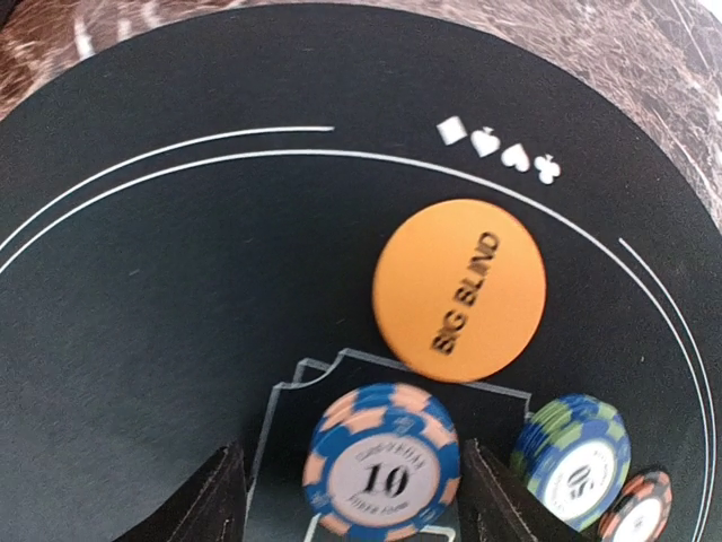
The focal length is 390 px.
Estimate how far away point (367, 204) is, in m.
0.102
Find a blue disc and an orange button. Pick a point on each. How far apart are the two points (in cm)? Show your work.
Blue disc: at (381, 471), depth ≈ 8.8 cm
Orange button: at (459, 279), depth ≈ 9.9 cm
Gap in the image plane ≈ 5.2 cm
Depth gap = 9.9 - 8.8 = 1.1 cm
Straight-line distance = sqrt(gap in the image plane^2 + depth gap^2) = sqrt(5.2^2 + 1.1^2) = 5.3 cm
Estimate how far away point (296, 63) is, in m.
0.102
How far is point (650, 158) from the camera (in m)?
0.109
